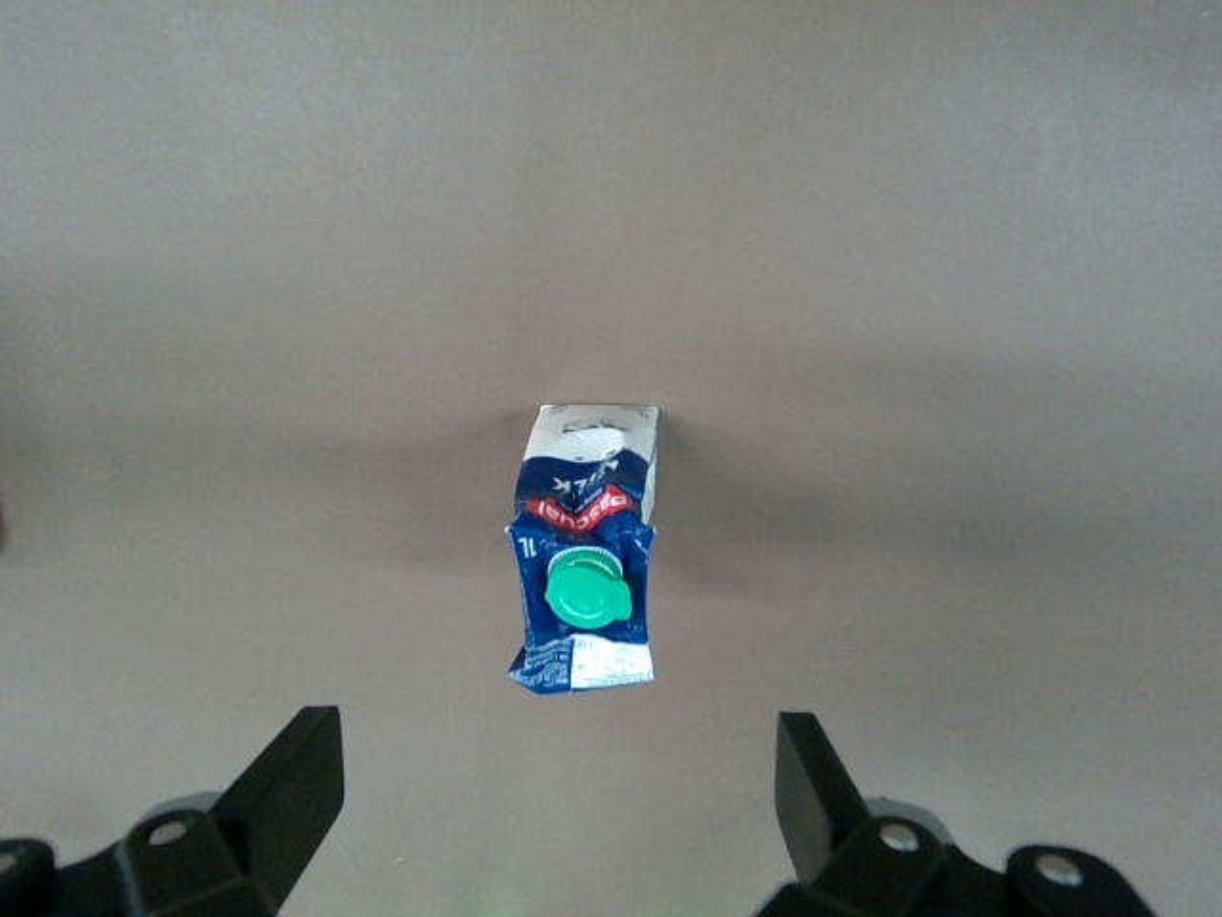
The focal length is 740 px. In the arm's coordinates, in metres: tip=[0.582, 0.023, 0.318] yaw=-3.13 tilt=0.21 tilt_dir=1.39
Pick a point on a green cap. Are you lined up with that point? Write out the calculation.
Green cap: at (587, 593)
Going straight down, the gripper lands at: (606, 446)
Gap right in the picture: about -0.004 m
Gap up in the picture: about -0.033 m
Picture right, in the arm's axes = (cos(yaw), sin(yaw)) = (cos(-3.13), sin(-3.13)) = (-1.000, -0.012)
Picture up, in the arm's axes = (-sin(yaw), cos(yaw)) = (0.012, -1.000)
Move = gap right * picture right + gap up * picture up = -0.004 * (-1.000, -0.012) + (-0.033) * (0.012, -1.000) = (0.004, 0.033) m
Target = tip + move = (0.582, 0.023) + (0.004, 0.033) = (0.586, 0.056) m
Length of the move = sqrt(0.004^2 + 0.033^2) = 0.033 m
Lined up (within 0.02 m)? 0.033 >= 0.02, so no
